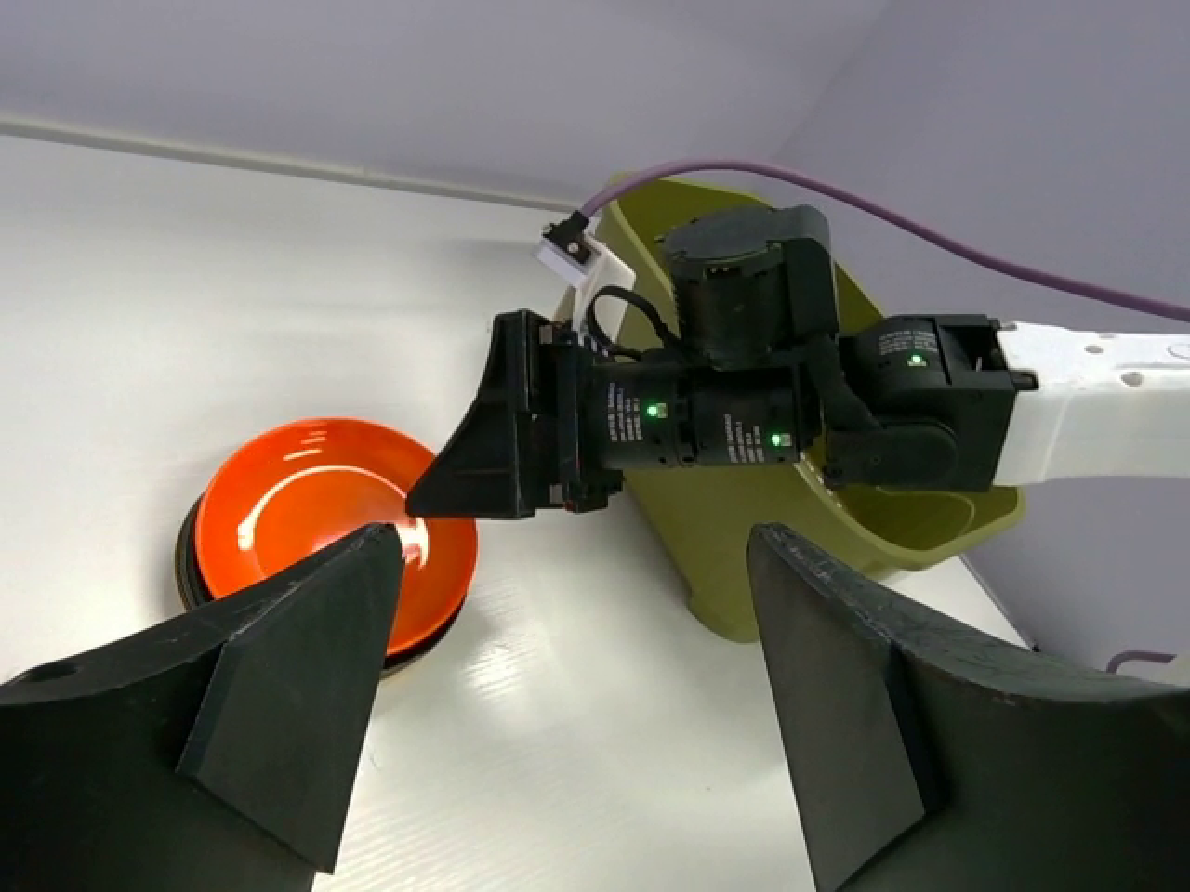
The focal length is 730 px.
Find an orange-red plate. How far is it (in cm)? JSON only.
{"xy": [320, 478], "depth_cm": 43.7}
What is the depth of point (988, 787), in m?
0.06
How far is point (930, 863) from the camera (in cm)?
7.4
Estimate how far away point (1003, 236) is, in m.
0.78
